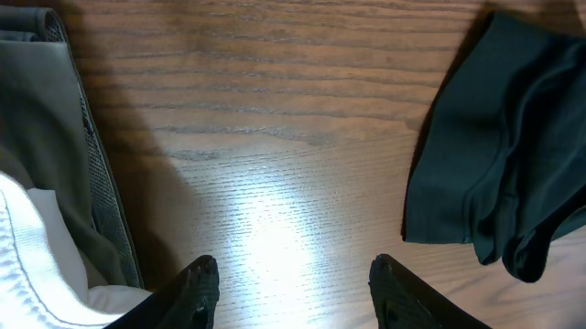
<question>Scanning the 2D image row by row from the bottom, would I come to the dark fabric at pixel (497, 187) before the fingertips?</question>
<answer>Nope.</answer>
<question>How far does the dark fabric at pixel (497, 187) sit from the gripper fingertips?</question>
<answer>The fingertips are 26.0 centimetres from the dark fabric at pixel (497, 187).</answer>
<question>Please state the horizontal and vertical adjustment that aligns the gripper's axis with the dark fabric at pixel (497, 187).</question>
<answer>The alignment correction needed for the dark fabric at pixel (497, 187) in the gripper's frame is 18.8 centimetres to the right and 6.8 centimetres down.</answer>
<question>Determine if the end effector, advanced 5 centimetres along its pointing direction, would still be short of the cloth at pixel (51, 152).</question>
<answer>Yep.</answer>
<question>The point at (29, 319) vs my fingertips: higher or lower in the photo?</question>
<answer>In the photo, the point at (29, 319) appears lower than the fingertips.</answer>
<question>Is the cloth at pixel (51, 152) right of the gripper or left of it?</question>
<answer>Left for the cloth at pixel (51, 152).</answer>
